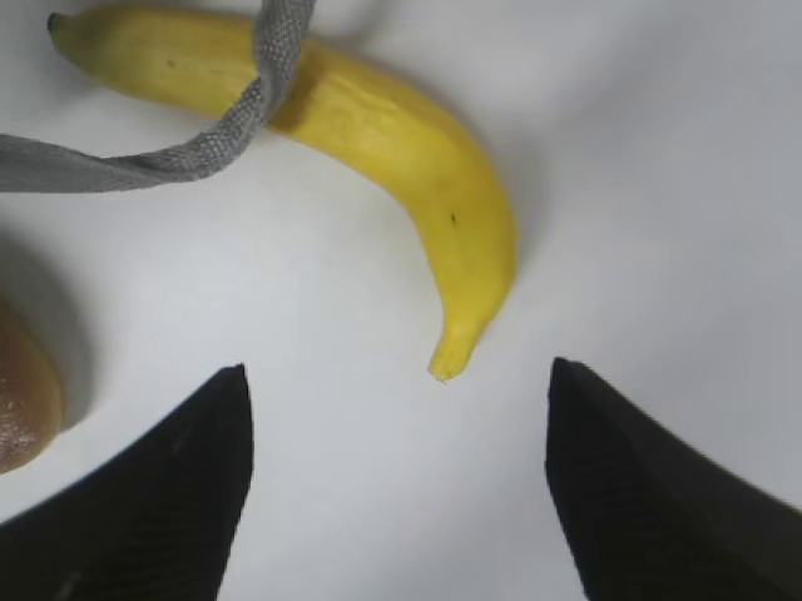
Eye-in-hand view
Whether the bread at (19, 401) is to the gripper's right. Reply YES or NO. NO
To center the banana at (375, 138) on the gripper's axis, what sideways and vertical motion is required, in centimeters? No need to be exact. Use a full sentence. To center the banana at (375, 138) on the tool axis, the gripper moves 1 centimeter to the left and 3 centimeters up.
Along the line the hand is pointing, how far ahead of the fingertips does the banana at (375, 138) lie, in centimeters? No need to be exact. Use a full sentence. Depth-wise, along the approach, the banana at (375, 138) lies in front of the fingers by 12 centimeters.
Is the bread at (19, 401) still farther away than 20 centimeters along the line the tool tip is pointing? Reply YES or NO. NO
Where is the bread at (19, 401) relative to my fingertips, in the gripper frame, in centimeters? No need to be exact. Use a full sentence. In the end effector's own frame, reaching the bread at (19, 401) takes a move of 14 centimeters left, 6 centimeters down and 9 centimeters forward.
